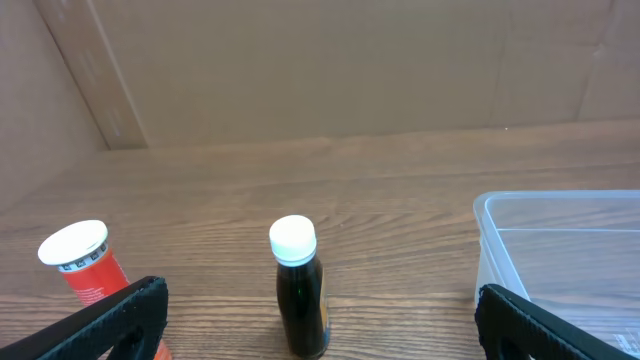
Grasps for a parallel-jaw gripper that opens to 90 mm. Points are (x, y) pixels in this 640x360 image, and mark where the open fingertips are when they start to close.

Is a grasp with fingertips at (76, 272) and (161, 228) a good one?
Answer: No

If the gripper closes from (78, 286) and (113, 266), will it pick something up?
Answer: No

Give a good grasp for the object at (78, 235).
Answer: [[42, 305], [140, 251]]

